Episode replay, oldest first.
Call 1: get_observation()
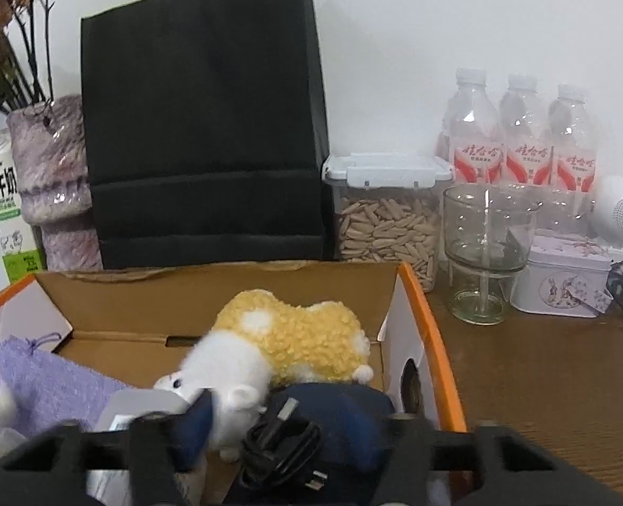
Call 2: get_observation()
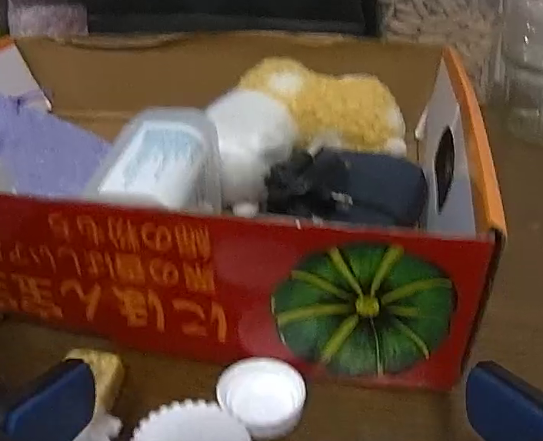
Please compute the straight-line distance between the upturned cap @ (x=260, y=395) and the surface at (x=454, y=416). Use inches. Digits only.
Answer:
2.8
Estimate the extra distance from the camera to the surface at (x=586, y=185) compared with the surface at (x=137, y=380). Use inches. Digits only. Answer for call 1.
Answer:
3.7
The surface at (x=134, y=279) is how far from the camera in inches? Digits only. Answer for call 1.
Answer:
11.8
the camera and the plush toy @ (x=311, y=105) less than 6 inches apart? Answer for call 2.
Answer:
No.
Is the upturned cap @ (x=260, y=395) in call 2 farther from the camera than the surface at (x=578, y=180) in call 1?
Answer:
No.
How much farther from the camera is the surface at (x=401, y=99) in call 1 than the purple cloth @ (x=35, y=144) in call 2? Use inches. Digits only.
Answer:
3.9
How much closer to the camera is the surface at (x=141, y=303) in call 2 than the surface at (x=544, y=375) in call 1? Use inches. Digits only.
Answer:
2.1
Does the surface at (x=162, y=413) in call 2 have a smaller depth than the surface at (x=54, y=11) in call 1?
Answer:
Yes.
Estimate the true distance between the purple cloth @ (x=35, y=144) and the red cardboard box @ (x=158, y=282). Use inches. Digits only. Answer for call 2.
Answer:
7.0
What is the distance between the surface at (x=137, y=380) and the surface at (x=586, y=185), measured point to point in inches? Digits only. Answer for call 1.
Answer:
19.2
